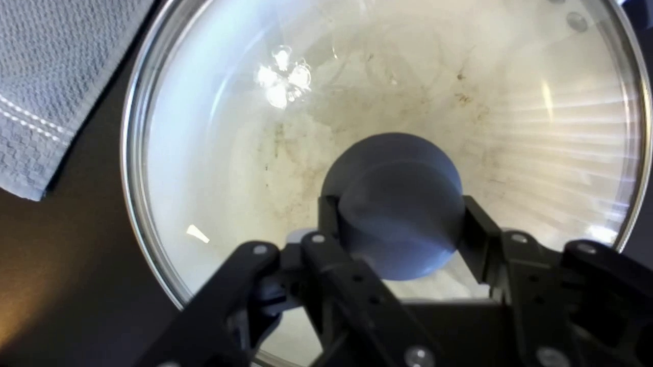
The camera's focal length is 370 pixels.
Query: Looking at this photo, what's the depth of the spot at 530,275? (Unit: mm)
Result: roughly 99 mm
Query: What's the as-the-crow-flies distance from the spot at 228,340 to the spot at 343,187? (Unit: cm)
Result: roughly 8.7 cm
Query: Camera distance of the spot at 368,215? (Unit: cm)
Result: roughly 15.1 cm
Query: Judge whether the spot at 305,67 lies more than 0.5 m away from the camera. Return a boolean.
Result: false
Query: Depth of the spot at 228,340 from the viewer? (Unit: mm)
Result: roughly 83 mm
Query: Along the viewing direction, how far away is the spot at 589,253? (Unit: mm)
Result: roughly 115 mm
